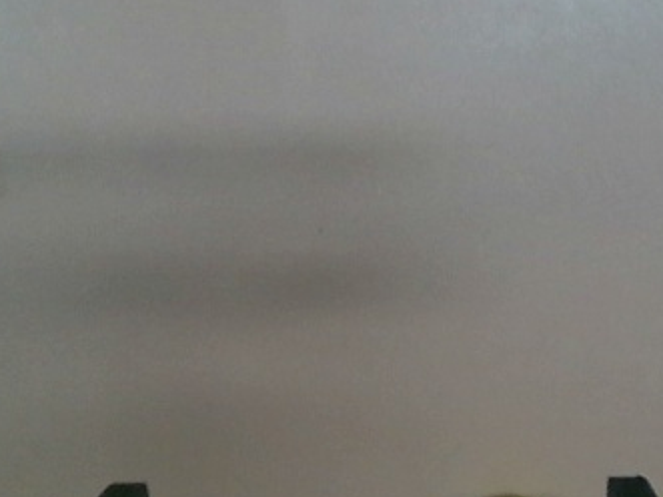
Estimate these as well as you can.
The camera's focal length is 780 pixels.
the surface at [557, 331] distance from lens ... 58.9 centimetres
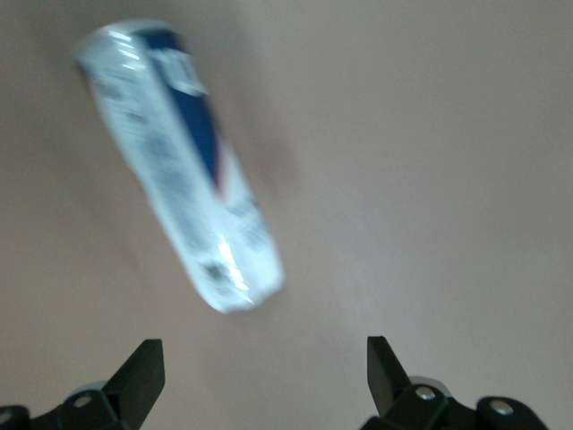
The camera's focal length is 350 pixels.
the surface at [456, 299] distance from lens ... 35.1 centimetres
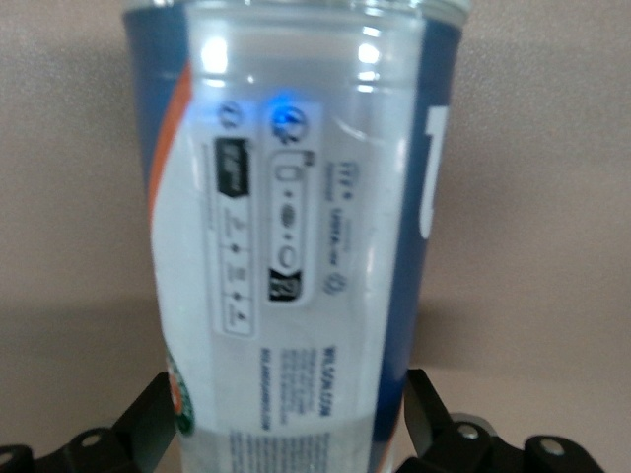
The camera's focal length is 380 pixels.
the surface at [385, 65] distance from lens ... 7.9 centimetres
